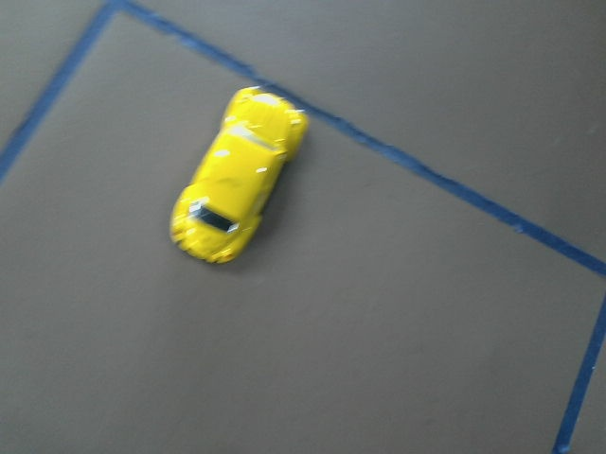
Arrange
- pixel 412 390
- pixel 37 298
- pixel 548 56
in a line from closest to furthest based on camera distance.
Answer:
pixel 37 298, pixel 412 390, pixel 548 56

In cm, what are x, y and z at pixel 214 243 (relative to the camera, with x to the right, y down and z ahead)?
(-5.1, 0.8, 25.1)

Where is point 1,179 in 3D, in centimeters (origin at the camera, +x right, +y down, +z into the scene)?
(-17.7, -3.0, 25.6)

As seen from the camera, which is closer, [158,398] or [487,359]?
[158,398]

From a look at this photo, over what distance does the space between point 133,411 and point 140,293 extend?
0.067 m

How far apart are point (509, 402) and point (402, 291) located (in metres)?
0.101

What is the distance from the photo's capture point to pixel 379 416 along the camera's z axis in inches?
10.69

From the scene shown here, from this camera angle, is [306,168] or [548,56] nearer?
[306,168]

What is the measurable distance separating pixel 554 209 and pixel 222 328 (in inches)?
9.48

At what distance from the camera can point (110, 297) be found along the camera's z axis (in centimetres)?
25.7

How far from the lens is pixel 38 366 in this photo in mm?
247

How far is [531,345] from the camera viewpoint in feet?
0.961

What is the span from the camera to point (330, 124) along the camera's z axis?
292 mm

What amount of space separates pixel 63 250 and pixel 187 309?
0.079 meters

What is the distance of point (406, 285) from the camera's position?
285 mm

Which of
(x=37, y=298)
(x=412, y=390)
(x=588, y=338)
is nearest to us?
(x=37, y=298)

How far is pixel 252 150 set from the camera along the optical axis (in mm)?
246

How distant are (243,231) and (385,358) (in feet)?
0.394

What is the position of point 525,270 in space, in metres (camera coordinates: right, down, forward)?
(0.151, 0.028, 0.299)

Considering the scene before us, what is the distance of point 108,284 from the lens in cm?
25.8

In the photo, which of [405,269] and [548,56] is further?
[548,56]

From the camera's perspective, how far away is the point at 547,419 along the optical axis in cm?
28.8

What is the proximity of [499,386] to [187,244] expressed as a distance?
218 millimetres
